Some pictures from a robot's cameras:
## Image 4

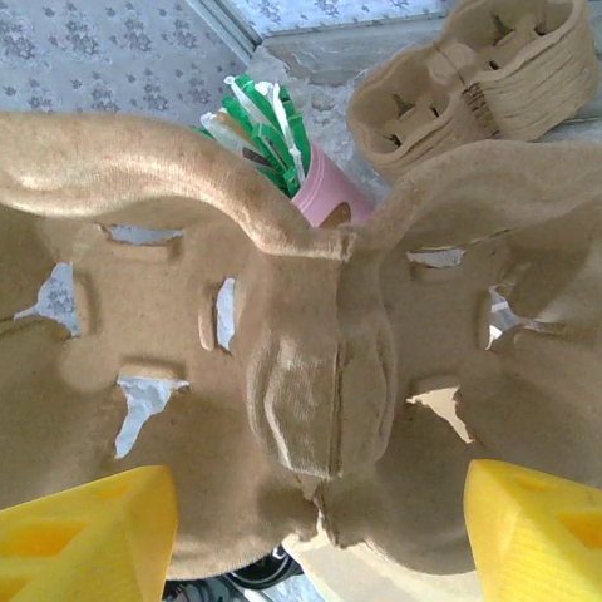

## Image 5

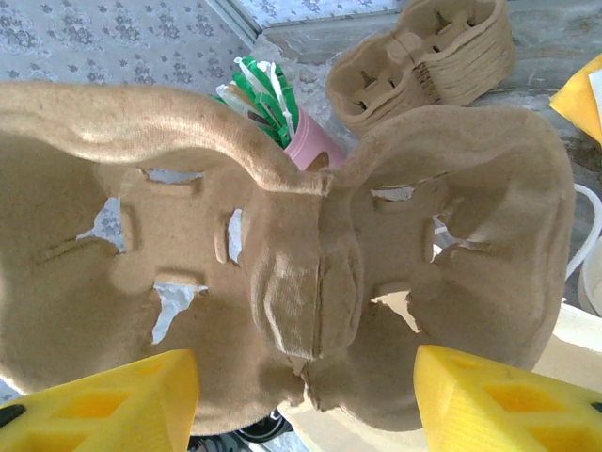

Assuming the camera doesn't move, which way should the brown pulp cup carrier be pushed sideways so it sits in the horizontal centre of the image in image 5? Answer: left
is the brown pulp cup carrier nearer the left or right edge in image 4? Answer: right
